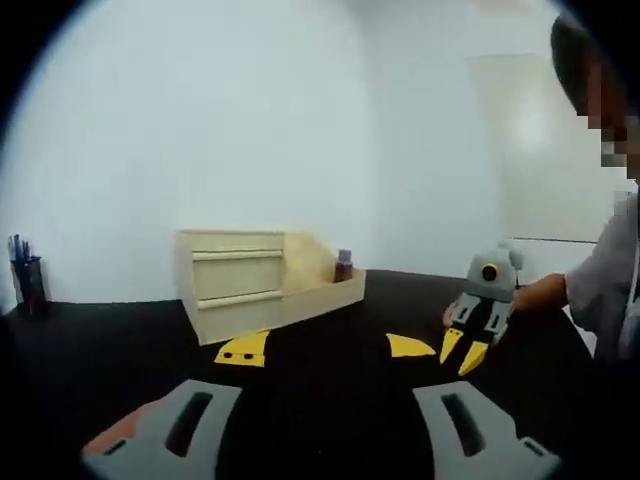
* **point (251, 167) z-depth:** 47.1 centimeters
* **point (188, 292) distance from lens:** 25.0 centimeters
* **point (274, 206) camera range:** 52.6 centimeters
